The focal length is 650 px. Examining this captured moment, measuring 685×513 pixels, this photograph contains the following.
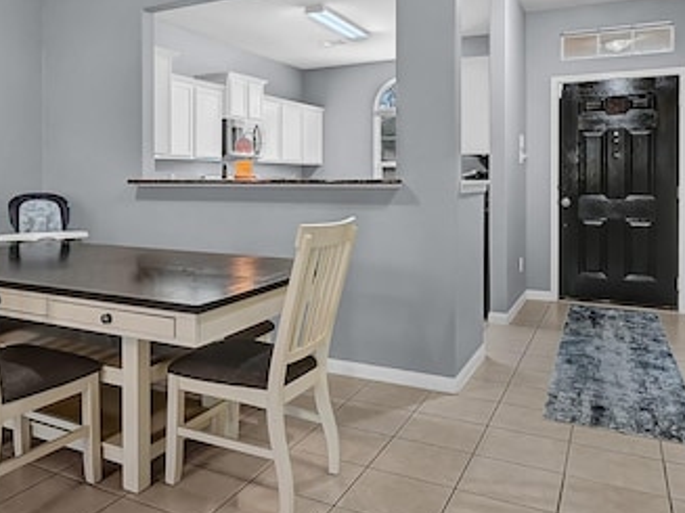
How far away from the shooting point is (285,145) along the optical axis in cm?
767

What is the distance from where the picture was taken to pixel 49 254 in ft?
9.73

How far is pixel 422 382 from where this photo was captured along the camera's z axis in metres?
3.71

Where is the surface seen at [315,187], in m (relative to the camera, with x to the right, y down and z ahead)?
(-0.17, -0.41, 3.80)

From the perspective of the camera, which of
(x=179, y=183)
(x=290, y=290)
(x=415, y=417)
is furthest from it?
(x=179, y=183)

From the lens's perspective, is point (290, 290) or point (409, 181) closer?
point (290, 290)

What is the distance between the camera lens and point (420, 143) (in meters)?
3.57

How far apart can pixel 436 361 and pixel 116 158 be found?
8.54ft

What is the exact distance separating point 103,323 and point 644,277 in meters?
5.28

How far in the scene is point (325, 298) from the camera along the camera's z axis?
240 centimetres

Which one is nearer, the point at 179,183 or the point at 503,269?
the point at 179,183

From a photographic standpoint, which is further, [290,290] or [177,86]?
[177,86]

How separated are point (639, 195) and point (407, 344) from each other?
11.1ft

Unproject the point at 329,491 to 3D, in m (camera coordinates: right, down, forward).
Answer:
(-0.06, 0.84, 2.45)

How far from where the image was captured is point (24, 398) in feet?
6.62

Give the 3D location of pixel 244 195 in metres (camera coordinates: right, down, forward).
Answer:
(-0.63, -0.38, 4.03)

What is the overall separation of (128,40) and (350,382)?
9.10 ft

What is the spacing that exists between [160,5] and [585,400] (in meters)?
3.52

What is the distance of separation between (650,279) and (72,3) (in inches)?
209

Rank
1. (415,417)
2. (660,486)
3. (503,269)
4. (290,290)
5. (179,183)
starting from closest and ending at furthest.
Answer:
(290,290) → (660,486) → (415,417) → (179,183) → (503,269)

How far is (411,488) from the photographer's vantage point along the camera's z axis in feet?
8.24

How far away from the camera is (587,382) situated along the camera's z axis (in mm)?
3925

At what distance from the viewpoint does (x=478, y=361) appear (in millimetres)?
4177
